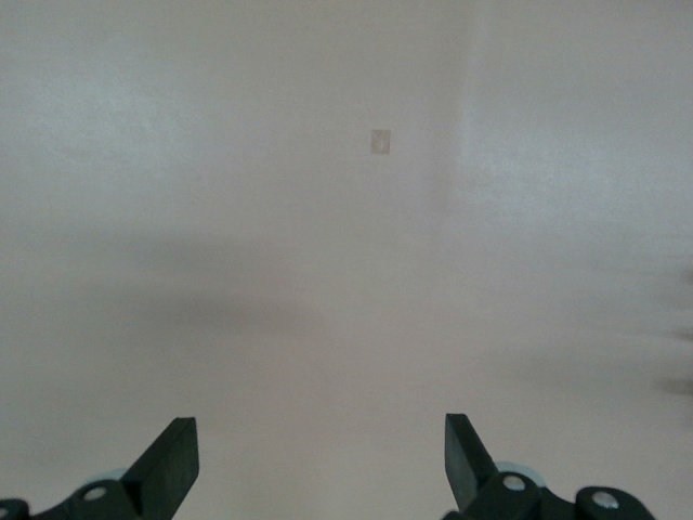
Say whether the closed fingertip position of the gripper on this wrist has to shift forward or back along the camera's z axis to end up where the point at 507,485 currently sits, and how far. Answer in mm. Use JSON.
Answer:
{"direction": "back", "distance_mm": 62}

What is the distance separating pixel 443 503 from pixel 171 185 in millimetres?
577

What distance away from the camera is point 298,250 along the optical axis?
548 mm

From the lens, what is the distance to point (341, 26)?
508mm

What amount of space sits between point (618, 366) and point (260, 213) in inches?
20.56

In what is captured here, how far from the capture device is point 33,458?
23.54 inches

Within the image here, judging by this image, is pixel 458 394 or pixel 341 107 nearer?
pixel 341 107

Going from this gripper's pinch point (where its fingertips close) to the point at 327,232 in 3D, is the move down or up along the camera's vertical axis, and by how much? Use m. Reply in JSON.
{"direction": "up", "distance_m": 0.104}

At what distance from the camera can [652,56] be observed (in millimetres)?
506

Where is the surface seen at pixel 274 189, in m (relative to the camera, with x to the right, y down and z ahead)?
(-0.096, -0.097, 0.537)

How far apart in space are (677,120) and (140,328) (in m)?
0.743

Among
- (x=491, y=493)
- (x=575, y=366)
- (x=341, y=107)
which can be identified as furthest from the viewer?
(x=575, y=366)

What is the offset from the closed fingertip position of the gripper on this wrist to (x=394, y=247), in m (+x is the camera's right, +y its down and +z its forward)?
(0.068, -0.085, 0.382)

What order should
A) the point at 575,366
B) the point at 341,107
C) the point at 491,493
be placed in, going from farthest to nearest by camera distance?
the point at 575,366 → the point at 341,107 → the point at 491,493

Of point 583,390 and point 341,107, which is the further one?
point 583,390

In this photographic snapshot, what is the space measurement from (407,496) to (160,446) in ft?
1.849

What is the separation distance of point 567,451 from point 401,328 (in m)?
0.296

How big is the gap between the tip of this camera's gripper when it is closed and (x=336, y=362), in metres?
0.412

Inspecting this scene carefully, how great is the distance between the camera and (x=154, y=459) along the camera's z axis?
0.120 metres

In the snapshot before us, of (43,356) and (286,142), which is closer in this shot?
(286,142)

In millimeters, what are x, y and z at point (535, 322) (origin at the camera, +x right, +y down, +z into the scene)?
(247, 77, 557)

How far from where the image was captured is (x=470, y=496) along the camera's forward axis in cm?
11.9

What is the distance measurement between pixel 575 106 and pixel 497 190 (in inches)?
5.42

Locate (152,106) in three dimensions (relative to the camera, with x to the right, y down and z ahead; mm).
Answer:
(-249, -199, 525)

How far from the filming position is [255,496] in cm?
60.1

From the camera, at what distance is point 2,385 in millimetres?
582

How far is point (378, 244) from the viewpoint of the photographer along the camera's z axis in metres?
0.546
